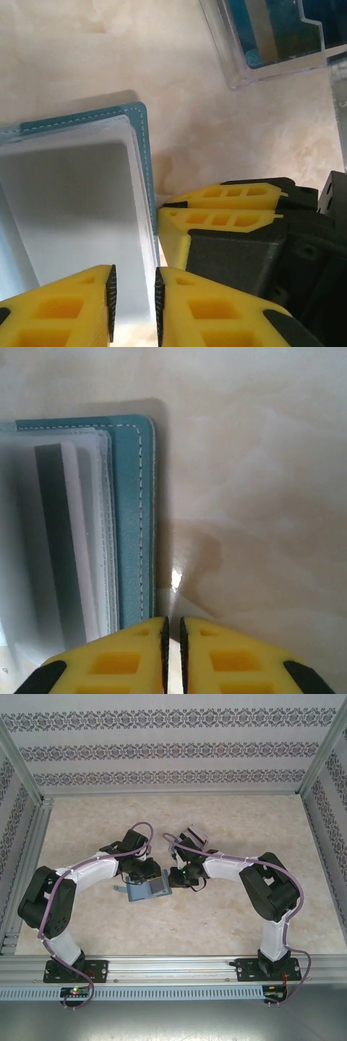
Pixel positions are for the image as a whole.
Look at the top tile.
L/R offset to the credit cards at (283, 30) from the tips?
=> right: 7.2 cm
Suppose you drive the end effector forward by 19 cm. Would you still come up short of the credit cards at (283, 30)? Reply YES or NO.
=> NO
